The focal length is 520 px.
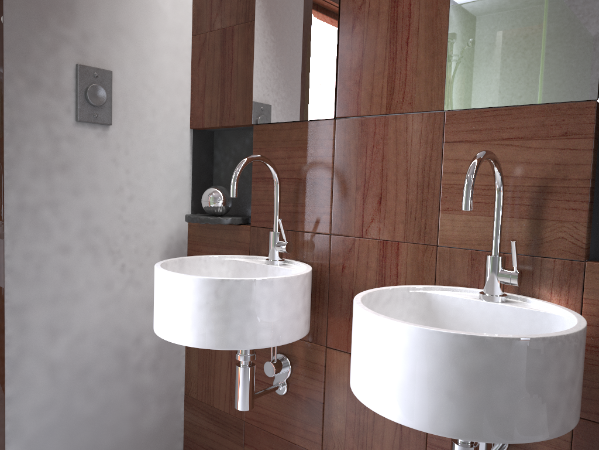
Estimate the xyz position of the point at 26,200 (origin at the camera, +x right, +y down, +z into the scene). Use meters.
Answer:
(-0.75, -0.07, 1.42)

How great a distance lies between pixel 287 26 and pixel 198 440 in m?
1.42

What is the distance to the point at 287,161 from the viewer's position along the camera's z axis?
153 cm

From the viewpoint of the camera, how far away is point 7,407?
4.65 ft

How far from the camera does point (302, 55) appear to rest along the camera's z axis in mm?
1480

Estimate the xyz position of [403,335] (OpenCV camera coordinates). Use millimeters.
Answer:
(169, 178, 838)

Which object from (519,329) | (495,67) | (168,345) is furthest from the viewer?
(168,345)

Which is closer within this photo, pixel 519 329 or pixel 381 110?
pixel 519 329

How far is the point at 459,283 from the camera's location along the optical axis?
1206 mm

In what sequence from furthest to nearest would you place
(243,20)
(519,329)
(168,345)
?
(168,345) > (243,20) > (519,329)

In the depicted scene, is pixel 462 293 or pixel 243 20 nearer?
pixel 462 293

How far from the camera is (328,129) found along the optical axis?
1.43 meters

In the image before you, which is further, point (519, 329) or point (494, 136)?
point (494, 136)

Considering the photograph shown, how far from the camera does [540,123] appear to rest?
1082mm

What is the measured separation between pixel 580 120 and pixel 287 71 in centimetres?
80

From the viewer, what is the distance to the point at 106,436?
166 cm

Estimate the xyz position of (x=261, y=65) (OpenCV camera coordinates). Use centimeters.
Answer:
(-12, -48, 158)

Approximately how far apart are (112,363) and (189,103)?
0.90 meters

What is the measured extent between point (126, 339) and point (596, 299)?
53.0 inches

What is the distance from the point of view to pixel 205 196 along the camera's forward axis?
1685 mm

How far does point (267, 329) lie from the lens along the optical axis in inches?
48.0

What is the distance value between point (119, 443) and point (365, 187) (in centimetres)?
116

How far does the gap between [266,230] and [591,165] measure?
0.90m
